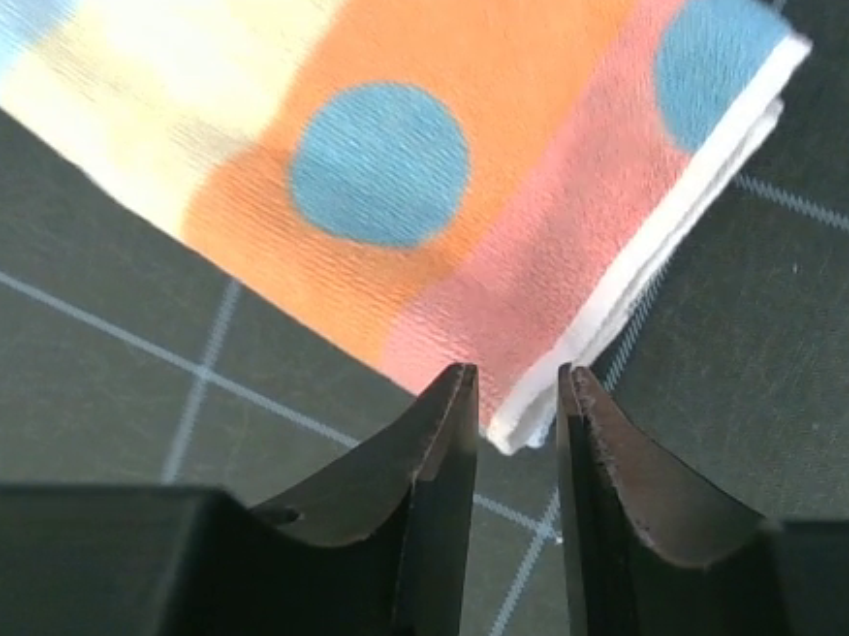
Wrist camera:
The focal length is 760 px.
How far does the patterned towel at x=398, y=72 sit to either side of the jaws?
For the patterned towel: 1.1 inches left.
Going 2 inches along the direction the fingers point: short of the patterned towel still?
yes
